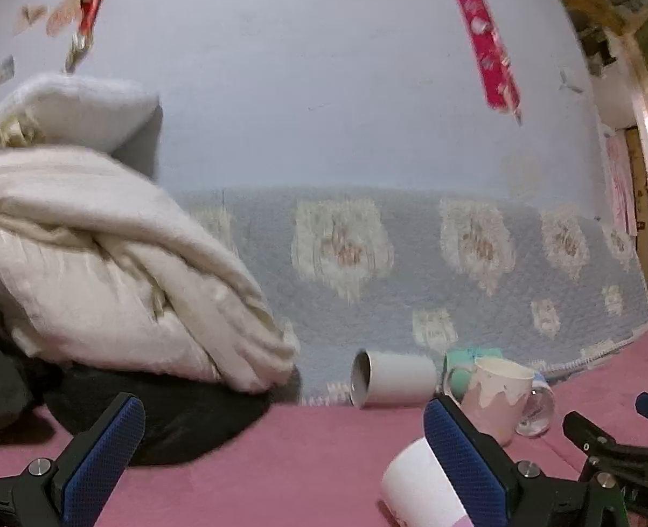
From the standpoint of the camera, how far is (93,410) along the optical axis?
221mm

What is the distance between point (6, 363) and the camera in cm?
19.5

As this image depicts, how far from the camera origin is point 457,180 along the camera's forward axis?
727 mm

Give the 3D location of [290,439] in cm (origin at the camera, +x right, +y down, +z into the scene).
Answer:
(-3.3, 19.0, 32.2)

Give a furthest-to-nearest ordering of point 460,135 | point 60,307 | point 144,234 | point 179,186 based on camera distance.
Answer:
point 460,135
point 179,186
point 144,234
point 60,307

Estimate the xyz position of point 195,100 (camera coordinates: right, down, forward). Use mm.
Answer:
(-286, -393, 671)

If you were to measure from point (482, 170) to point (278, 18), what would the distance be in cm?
63.6

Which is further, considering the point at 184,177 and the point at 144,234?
the point at 184,177

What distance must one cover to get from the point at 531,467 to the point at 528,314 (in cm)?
66.0

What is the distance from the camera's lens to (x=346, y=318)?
0.578m

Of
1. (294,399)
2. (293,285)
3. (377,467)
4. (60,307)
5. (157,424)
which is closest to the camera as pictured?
(60,307)

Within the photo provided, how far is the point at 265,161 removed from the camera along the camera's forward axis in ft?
2.260

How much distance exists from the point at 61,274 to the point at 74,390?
10.9 cm

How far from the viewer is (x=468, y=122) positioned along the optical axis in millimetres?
730

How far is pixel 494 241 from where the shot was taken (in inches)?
25.17

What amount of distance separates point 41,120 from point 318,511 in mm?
567

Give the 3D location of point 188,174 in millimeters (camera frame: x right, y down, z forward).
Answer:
(-294, -205, 676)

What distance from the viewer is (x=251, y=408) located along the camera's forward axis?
0.356m

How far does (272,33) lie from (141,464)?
2.934 ft

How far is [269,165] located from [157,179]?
25.9 centimetres

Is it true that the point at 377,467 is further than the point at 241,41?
No

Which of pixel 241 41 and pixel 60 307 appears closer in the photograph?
pixel 60 307

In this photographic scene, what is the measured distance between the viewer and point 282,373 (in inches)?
15.96
